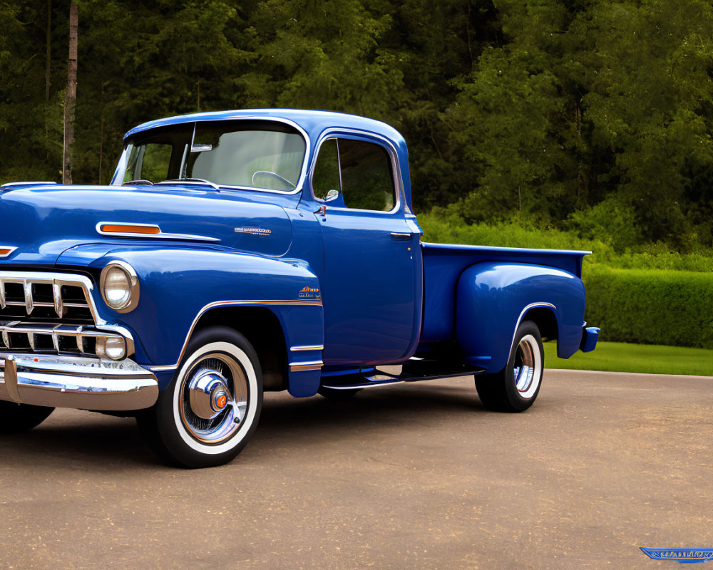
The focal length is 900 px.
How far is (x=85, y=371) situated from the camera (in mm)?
5031

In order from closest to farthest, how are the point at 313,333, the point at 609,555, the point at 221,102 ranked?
the point at 609,555 → the point at 313,333 → the point at 221,102

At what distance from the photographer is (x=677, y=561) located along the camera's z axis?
13.5ft

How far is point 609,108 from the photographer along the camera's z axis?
36.0m

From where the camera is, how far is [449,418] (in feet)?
26.0

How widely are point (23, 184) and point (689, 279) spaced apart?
13805 millimetres

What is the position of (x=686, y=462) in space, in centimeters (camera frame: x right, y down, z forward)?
(226, 122, 621)

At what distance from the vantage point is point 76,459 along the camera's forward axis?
18.7 ft

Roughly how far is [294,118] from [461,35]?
4542 cm

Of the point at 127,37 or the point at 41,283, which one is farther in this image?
the point at 127,37

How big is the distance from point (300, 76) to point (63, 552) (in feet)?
107

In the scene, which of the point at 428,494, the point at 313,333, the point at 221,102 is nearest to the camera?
the point at 428,494

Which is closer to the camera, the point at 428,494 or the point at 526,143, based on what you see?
the point at 428,494

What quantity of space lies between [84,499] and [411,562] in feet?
6.09

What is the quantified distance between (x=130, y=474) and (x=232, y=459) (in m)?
0.67

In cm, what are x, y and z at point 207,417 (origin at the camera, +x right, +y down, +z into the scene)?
(-91, 81, 555)

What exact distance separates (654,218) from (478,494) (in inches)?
1258

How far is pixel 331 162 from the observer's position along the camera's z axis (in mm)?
6812

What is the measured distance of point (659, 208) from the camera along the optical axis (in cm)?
3400

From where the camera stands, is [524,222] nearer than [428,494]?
No

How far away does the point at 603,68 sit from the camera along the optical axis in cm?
3753

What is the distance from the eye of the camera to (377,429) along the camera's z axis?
23.8ft

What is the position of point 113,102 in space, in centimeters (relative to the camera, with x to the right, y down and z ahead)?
(-1036, -780, 3859)
